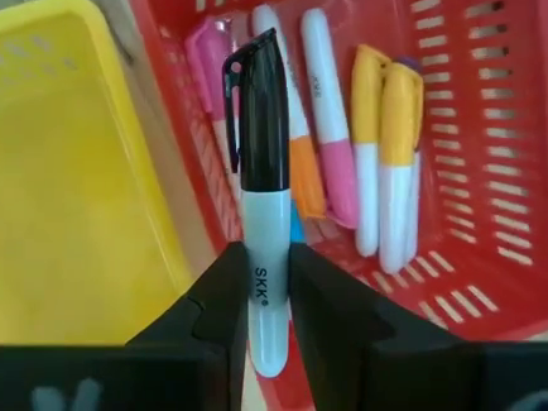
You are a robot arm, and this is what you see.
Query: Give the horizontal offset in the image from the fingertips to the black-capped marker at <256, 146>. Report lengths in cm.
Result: For the black-capped marker at <256, 146>: 0.4 cm to the left.
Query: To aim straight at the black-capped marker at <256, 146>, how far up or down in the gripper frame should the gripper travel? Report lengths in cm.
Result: 3.2 cm up in the tool frame.
